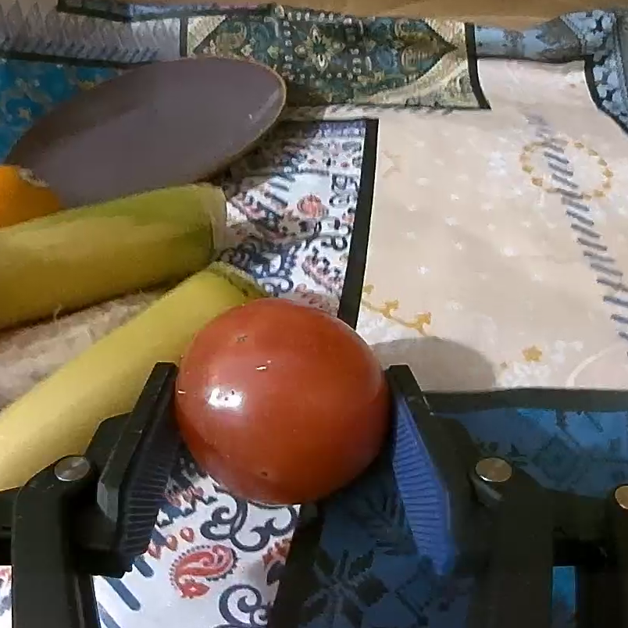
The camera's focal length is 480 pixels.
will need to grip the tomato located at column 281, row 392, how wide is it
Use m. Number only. 0.044
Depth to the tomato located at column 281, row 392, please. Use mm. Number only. 90
